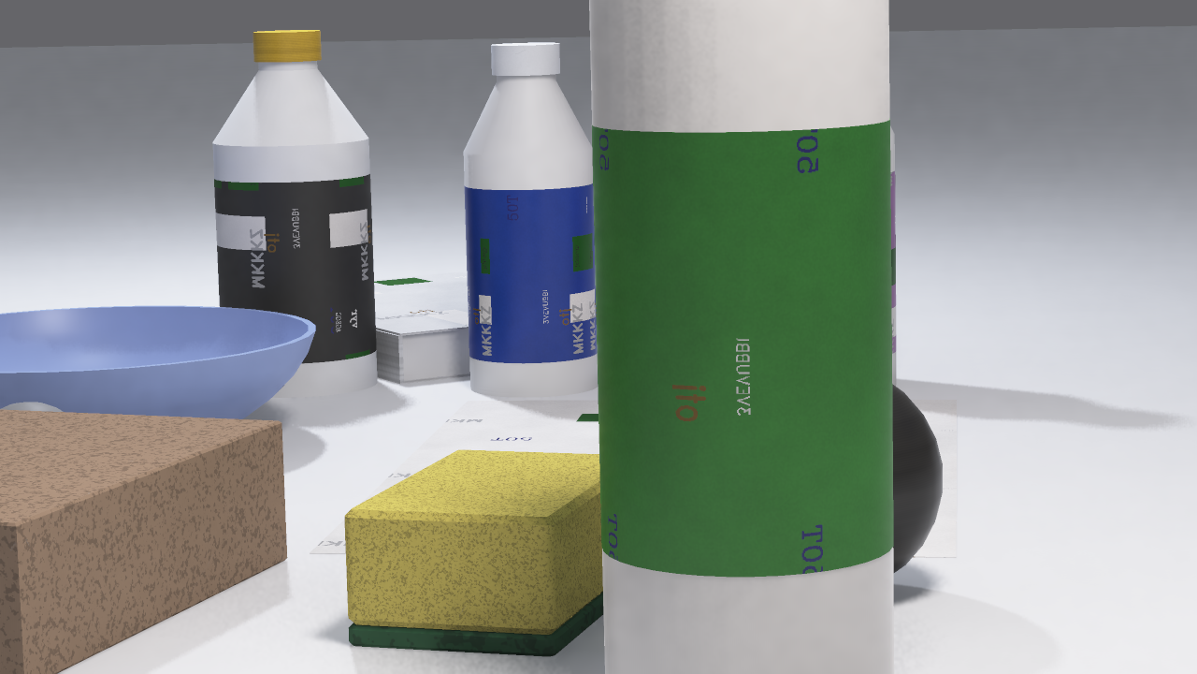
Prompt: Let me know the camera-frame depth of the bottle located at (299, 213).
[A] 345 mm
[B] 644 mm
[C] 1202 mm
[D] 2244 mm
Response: C

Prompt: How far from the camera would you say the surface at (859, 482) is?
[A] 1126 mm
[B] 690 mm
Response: B

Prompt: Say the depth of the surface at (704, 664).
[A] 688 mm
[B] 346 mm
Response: A

